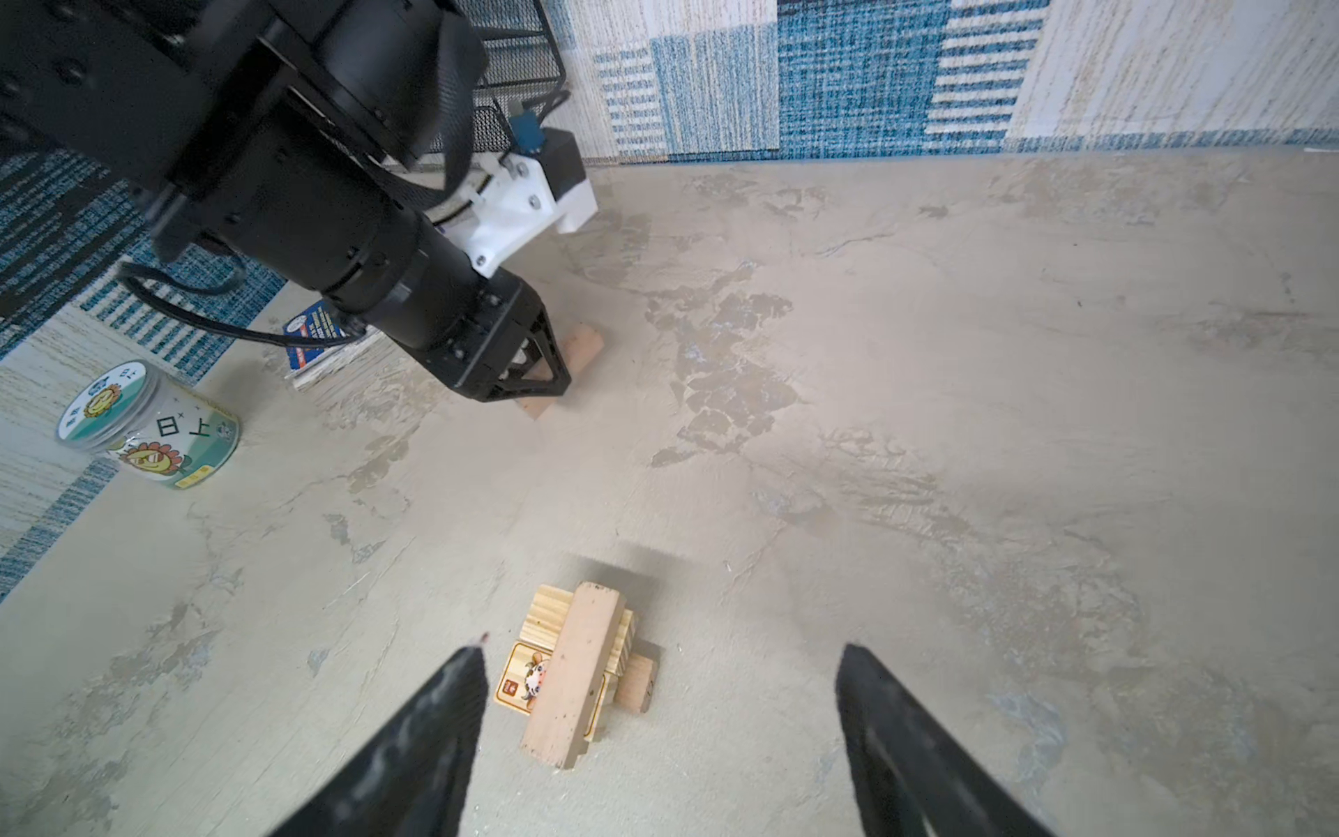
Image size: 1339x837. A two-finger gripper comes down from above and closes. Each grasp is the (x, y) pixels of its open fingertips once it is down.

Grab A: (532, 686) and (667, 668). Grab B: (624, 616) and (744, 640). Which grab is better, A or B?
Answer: A

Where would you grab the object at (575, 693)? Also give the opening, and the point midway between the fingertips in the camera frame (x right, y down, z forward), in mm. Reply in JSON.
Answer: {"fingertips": [[545, 654], [658, 684]], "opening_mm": 67, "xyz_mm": [-34, 129, 253]}

